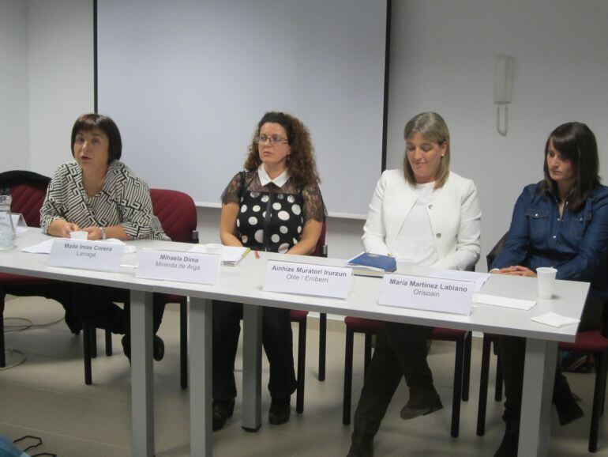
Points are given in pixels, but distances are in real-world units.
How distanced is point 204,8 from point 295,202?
1.59 metres

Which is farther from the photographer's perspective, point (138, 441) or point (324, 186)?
point (324, 186)

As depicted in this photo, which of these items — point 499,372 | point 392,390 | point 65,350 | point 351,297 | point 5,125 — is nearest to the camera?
point 351,297

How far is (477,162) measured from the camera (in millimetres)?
3551

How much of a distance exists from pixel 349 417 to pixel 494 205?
1463 mm

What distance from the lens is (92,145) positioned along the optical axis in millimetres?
2918

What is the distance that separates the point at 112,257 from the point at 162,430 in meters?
0.77

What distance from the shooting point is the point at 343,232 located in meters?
3.86

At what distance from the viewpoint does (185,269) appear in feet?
7.07

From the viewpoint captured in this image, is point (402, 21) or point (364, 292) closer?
point (364, 292)

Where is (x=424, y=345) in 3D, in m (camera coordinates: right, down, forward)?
(0.42, 0.41, 2.36)

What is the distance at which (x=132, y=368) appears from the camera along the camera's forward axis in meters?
2.30

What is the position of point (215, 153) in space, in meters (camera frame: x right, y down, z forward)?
(-0.52, -0.43, 3.96)

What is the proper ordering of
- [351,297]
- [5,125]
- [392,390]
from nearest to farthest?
1. [351,297]
2. [392,390]
3. [5,125]

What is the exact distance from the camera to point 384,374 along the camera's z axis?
2402 mm

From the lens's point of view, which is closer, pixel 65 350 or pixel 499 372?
pixel 499 372

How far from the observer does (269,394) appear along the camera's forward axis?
2.93m

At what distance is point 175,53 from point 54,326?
1.72m

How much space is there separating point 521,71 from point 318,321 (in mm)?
1781

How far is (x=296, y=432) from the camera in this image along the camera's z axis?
2625 millimetres

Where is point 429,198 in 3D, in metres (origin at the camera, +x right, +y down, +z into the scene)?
(0.51, -0.12, 2.76)

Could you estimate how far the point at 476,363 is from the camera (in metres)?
3.44

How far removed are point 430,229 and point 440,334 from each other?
0.45 m
